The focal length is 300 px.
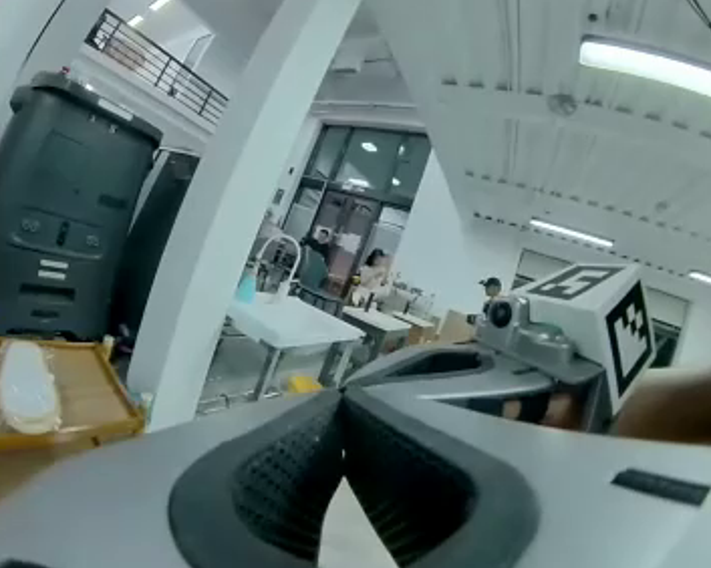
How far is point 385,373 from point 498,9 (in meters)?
2.317

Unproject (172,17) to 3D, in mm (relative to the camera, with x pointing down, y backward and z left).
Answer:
(-4815, -3728, 3354)

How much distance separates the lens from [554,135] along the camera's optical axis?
2448mm

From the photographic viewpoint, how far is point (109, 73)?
3.595 m

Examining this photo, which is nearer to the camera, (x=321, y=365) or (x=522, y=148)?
(x=321, y=365)

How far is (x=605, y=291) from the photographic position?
0.500 feet

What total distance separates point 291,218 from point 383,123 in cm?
313.7

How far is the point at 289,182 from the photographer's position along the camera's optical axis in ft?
22.625

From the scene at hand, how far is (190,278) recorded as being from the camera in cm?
94.4

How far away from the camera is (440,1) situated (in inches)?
57.37

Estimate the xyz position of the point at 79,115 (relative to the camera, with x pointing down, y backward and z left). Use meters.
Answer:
(-0.525, -0.674, 0.901)

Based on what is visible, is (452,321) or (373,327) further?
(452,321)

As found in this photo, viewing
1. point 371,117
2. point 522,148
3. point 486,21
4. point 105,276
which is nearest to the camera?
point 105,276

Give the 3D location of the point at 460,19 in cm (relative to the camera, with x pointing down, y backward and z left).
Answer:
(-178.2, -156.2, -74.5)

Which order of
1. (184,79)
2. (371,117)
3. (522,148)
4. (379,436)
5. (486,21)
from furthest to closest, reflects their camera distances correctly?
(371,117) > (184,79) > (522,148) > (486,21) > (379,436)

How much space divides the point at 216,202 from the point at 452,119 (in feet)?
9.207

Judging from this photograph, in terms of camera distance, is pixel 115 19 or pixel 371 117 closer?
pixel 115 19

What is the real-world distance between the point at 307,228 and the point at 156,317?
615.3 centimetres

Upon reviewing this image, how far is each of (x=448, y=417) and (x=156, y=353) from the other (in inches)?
46.75

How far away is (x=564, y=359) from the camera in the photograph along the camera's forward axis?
0.153m

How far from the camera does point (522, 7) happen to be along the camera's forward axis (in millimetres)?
1277

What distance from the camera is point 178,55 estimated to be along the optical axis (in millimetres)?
4400

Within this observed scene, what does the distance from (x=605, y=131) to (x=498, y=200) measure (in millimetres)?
2564
